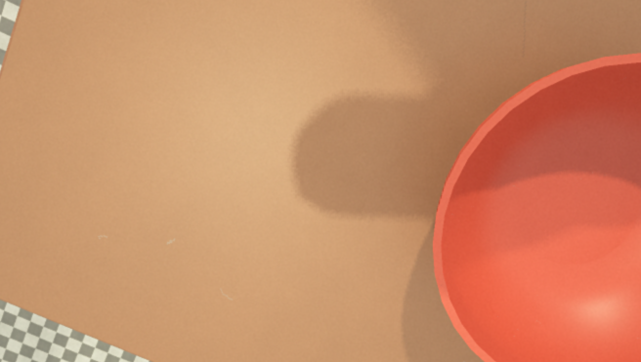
In the actual world, the spot at pixel (151, 343) is how far from the bowl at (605, 228), in centimetres? Leave out the unit.
21.1
The spot at pixel (418, 48) to the spot at pixel (128, 167), how far, in centimetres? Leave out the unit.
13.3
need distance the spot at pixel (619, 250) to the spot at pixel (14, 208)
Report lengths in centimetres. Leave out the unit.
26.5
I'd like the distance from the camera to the spot at pixel (128, 167). Report lengths in centimetres. Leave out the unit.
26.9
depth of the bowl at (605, 228)
Report lengths in centimetres. Leave out the unit.
26.1
How far into the scene is the spot at pixel (418, 48), counting from the camera, in centimetres? Leave out the unit.
25.0
is the camera less than 21 cm away from the spot at pixel (151, 343)
Reply YES or NO.
NO.
What's the camera depth reading for the spot at pixel (567, 103), in centimetres? Leave out the unit.
23.9
